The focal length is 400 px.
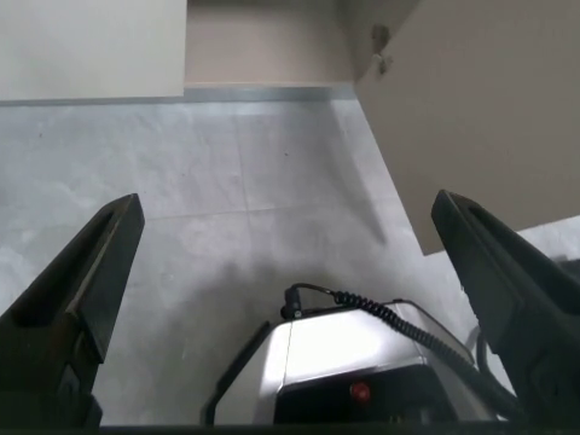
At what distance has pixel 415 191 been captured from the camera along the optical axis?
760 millimetres

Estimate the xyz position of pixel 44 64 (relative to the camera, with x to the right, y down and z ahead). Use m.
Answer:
(-0.393, -0.245, 0.602)

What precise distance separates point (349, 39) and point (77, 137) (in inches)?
24.17

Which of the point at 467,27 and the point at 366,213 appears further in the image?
the point at 366,213

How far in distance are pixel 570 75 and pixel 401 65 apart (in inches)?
11.60

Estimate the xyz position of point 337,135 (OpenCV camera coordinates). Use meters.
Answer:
(0.113, -0.196, 0.966)

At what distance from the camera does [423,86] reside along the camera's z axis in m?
0.685

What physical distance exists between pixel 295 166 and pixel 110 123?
41.4 centimetres

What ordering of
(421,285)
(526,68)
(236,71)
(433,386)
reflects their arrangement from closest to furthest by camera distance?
(526,68) < (433,386) < (236,71) < (421,285)

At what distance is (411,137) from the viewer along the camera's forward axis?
0.738m

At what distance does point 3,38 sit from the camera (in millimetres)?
532

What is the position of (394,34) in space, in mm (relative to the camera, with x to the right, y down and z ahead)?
(187, -330, 728)

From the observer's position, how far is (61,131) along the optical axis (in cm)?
78.4

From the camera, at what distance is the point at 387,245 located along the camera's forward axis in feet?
3.009

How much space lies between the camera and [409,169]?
0.765 m

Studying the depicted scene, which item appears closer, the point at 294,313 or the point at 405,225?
the point at 294,313

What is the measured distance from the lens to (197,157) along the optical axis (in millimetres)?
857

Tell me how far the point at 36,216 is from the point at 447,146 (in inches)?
29.98

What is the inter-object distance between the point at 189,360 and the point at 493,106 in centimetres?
67.1

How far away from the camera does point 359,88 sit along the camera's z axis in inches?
33.49

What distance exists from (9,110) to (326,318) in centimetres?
74.5

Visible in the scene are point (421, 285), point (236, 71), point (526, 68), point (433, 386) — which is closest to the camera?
point (526, 68)

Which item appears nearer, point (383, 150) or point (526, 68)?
point (526, 68)
